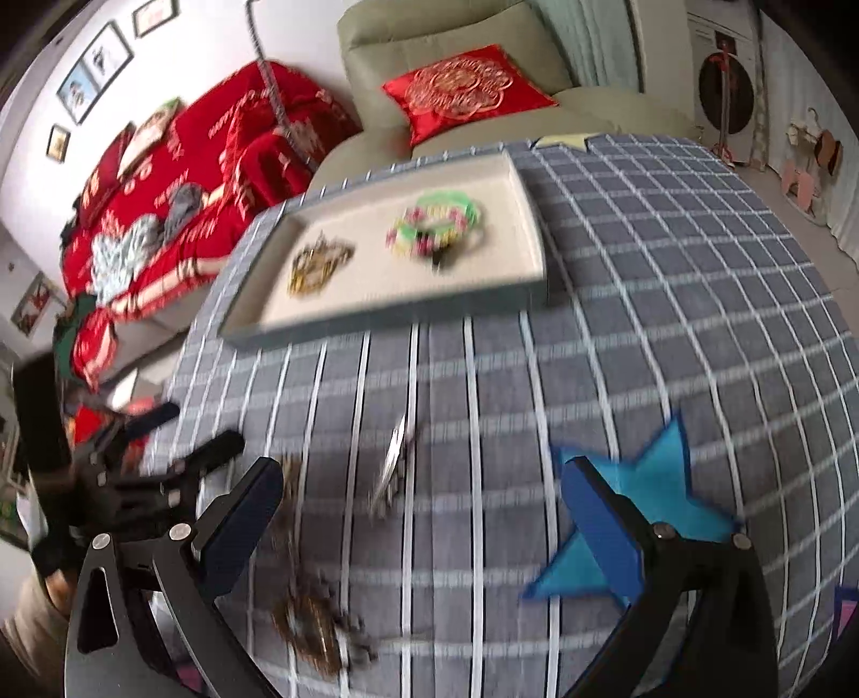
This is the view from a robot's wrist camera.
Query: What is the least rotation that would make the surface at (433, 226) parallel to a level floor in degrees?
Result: About 4°
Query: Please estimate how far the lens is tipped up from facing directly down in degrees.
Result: About 38°
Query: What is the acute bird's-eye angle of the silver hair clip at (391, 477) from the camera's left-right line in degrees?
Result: About 71°
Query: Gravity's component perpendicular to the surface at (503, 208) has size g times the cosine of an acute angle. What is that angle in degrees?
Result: About 1°
